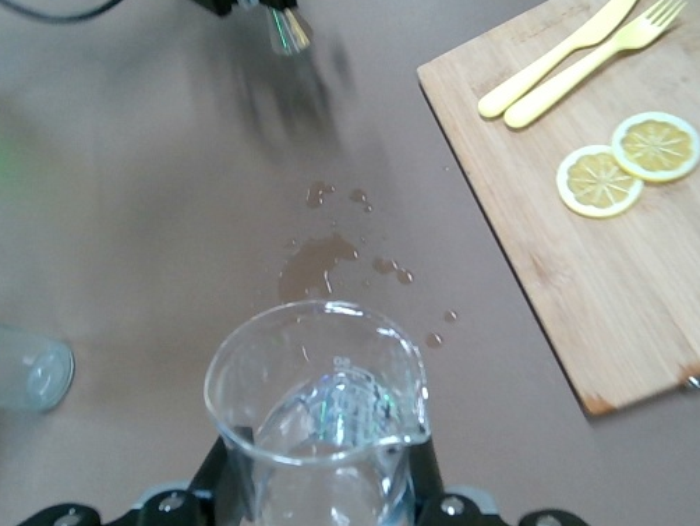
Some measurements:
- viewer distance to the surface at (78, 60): 72.6 cm
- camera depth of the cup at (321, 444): 15.1 cm
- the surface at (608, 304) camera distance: 35.4 cm
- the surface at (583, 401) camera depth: 33.9 cm
